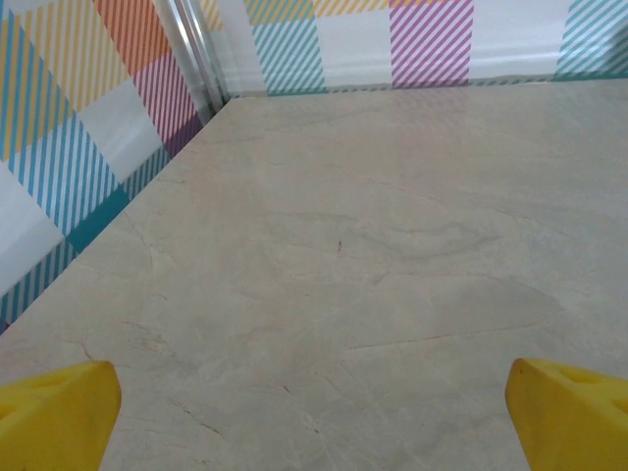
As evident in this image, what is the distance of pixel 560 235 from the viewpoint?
24.4 cm

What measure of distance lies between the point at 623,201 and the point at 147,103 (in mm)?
478

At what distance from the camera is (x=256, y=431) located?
191 millimetres

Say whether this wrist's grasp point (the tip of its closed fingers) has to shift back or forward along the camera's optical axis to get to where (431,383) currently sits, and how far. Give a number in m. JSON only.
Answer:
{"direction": "forward", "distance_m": 0.099}

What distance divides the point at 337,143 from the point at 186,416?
0.908 ft

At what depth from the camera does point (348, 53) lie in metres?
0.47

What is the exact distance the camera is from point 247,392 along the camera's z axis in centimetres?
20.7

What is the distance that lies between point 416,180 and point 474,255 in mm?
93

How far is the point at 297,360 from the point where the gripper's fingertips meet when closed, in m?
0.13

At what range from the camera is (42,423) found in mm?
69

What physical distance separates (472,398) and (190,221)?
0.827 feet

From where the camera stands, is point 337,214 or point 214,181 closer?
point 337,214

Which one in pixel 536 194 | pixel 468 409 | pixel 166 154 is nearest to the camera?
pixel 468 409

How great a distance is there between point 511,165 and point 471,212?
0.07m

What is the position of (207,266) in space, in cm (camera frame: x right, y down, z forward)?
(-7.5, 2.2, 28.7)

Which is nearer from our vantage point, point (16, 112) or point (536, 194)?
point (536, 194)

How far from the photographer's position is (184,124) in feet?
1.75

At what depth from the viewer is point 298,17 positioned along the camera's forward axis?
0.46 m

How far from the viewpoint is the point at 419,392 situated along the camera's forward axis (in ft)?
0.62

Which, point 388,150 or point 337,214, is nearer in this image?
point 337,214

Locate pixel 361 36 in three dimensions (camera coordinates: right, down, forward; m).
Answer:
(0.063, -0.237, 0.453)

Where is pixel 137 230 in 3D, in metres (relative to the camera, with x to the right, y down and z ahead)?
(-0.151, -0.006, 0.339)

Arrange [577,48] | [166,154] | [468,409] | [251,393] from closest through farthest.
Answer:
1. [468,409]
2. [251,393]
3. [577,48]
4. [166,154]

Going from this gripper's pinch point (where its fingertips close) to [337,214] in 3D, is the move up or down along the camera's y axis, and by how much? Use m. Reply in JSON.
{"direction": "up", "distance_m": 0.053}

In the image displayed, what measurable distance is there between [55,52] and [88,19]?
0.06 metres

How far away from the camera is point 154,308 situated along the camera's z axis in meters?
0.27

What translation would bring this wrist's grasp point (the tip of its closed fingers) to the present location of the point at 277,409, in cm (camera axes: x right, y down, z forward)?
(-1.7, 5.3, 10.4)
